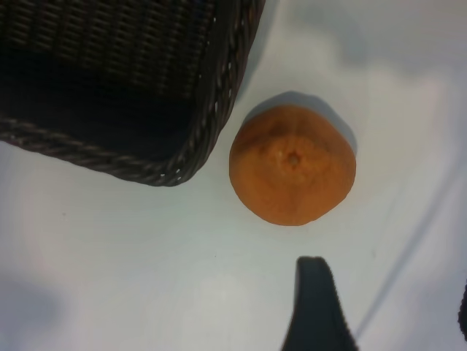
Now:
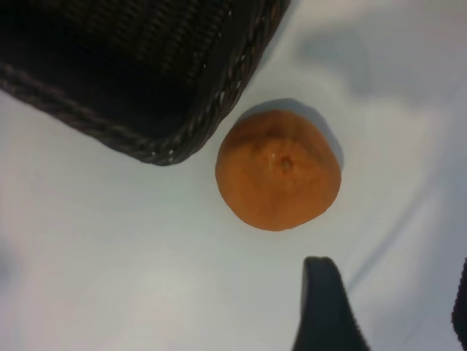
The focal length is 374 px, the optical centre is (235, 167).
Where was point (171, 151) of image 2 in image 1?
[178, 170]
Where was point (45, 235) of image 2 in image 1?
[83, 267]
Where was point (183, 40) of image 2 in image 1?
[174, 56]
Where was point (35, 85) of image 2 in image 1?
[40, 133]
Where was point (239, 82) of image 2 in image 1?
[230, 90]
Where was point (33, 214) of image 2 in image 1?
[68, 249]
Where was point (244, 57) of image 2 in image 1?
[231, 64]
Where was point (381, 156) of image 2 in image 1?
[394, 131]
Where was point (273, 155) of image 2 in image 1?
[280, 153]
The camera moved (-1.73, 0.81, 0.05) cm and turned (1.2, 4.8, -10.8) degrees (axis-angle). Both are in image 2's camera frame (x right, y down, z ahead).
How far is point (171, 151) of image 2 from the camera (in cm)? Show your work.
Same point in image 1: (178, 170)
Lens distortion: small
With the camera's turn undone = (178, 170) rotated by (-1.2, -4.8, 10.8) degrees = (145, 164)
Disparity in x = 145 − 171 = -26 px
Pixels from centre = 145 − 235 = -90 px
Depth = (focal length × move right − pixels from centre × move ahead) ÷ disparity = (374 × (-1.73) − (-90) × 0.05) ÷ (-26) = (-647.02 − (-4.5)) ÷ (-26) = -642.52 ÷ (-26) = 24.7 cm
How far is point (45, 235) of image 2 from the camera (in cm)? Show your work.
Same point in image 1: (83, 267)
Lens distortion: small
With the camera's turn undone = (83, 267) rotated by (-1.2, -4.8, 10.8) degrees = (26, 245)
Disparity in x = 26 − 45 = -19 px
Pixels from centre = 26 − 235 = -209 px
Depth = (focal length × move right − pixels from centre × move ahead) ÷ disparity = (374 × (-1.73) − (-209) × 0.05) ÷ (-19) = (-647.02 − (-10.45)) ÷ (-19) = -636.57 ÷ (-19) = 33.5 cm
